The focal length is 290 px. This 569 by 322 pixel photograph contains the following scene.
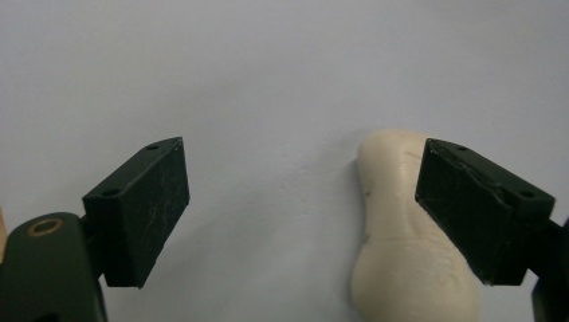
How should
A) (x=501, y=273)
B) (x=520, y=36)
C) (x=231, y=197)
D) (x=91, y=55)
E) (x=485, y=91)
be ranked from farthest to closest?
1. (x=520, y=36)
2. (x=485, y=91)
3. (x=91, y=55)
4. (x=231, y=197)
5. (x=501, y=273)

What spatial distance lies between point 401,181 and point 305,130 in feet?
0.202

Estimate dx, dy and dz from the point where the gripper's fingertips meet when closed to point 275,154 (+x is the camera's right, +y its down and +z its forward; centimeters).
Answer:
(-0.9, 0.1, 4.9)

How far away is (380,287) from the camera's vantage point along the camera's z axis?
109 mm

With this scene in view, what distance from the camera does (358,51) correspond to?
0.656 feet

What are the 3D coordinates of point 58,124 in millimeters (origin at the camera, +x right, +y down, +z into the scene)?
(-115, -19, 146)

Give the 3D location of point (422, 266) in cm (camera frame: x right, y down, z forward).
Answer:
(5.1, 3.9, 10.9)

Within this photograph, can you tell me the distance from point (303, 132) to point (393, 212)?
0.223ft

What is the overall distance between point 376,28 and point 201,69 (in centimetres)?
13.0

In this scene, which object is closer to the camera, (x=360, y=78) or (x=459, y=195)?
(x=459, y=195)

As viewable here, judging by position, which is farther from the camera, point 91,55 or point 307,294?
point 91,55

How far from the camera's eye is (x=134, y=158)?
83 mm

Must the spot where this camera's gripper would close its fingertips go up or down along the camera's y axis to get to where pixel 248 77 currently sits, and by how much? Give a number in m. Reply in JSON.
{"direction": "up", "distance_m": 0.046}

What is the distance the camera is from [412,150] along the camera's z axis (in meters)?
0.134

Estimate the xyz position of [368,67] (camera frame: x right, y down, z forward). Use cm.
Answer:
(5.6, -6.3, 19.5)

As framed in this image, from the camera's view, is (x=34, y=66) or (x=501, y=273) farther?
(x=34, y=66)

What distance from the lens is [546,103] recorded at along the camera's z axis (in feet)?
0.672

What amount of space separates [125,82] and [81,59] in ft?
0.099

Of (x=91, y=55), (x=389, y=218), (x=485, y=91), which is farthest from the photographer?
(x=485, y=91)

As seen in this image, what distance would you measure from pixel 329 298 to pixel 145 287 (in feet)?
0.260

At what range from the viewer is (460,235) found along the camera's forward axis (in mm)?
81

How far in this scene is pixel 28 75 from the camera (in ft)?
0.510

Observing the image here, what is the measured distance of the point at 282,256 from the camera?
135mm

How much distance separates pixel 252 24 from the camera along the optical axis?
0.645ft

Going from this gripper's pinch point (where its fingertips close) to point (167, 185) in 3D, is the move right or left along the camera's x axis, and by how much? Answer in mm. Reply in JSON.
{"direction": "left", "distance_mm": 40}

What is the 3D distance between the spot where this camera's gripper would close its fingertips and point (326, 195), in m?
0.052

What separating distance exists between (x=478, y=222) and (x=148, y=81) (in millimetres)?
168
